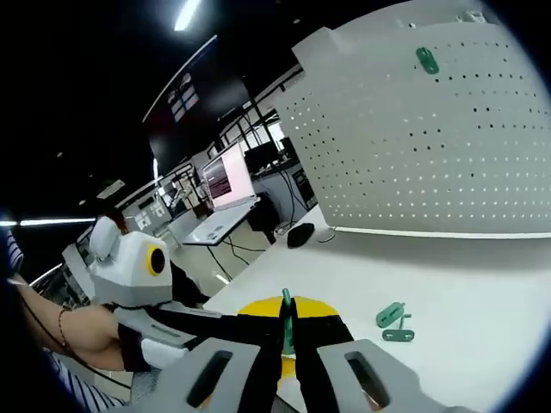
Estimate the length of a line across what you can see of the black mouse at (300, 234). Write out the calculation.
Actual size ~ 8.6 cm
Edges: (287, 241), (313, 228)
Size in pixels = sqrt((313 - 287)**2 + (241 - 228)**2) = 29 px
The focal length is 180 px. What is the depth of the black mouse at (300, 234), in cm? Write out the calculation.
Depth = focal length * actual size / size in pixels = 180 * 8.6 / 29 = 53.4 cm
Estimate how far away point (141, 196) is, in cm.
424.4
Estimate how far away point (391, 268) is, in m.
0.280
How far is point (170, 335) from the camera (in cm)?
8.0
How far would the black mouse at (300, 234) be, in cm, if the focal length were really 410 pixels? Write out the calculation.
Depth = focal length * actual size / size in pixels = 410 * 8.6 / 29 = 121.6 cm
